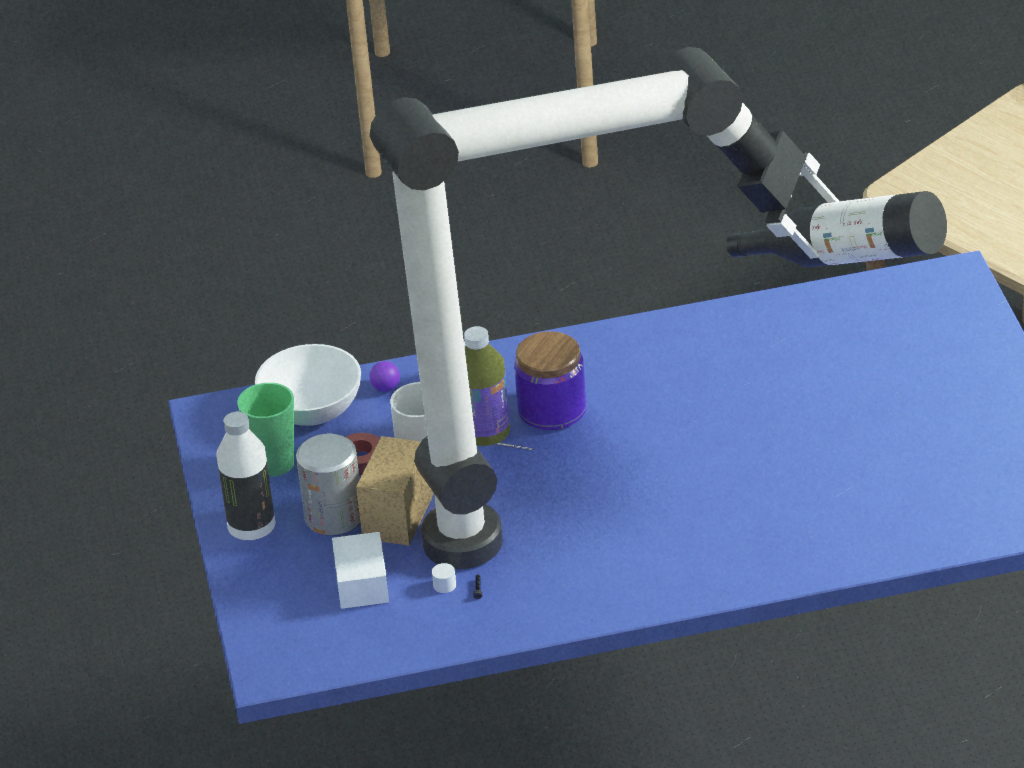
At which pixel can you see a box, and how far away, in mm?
(360,570), 4346 mm

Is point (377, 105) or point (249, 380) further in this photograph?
point (377, 105)

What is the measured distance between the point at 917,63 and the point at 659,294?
2.633ft

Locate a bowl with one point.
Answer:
[314,380]

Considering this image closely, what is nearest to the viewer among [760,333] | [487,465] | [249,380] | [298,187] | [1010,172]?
[487,465]

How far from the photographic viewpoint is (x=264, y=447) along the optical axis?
442.4 centimetres

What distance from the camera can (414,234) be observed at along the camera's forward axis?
4.103m

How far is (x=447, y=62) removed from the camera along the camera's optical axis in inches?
258.19

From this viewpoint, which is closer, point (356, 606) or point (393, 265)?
point (356, 606)

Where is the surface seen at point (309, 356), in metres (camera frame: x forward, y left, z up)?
(4.689, 0.264, 0.036)

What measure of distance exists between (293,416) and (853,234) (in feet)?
2.451

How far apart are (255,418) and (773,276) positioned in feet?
5.550

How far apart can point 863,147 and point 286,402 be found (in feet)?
6.510

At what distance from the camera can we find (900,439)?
4.539 m

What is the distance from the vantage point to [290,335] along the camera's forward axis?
595.4 centimetres

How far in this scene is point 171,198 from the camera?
628.3cm

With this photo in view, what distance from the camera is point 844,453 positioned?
4.525 meters

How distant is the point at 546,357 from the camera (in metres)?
4.555

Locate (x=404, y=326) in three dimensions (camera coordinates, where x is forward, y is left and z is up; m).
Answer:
(5.953, 0.178, 0.095)
